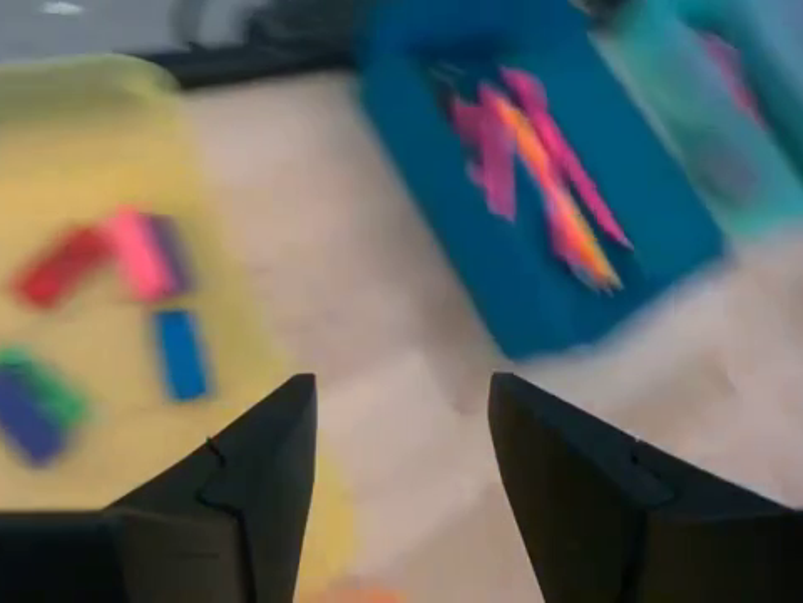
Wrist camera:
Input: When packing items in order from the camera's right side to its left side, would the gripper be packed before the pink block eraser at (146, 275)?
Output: Yes
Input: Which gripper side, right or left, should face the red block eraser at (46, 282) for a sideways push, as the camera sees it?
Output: Left
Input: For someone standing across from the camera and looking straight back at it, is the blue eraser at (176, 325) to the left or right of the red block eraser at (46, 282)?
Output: Left
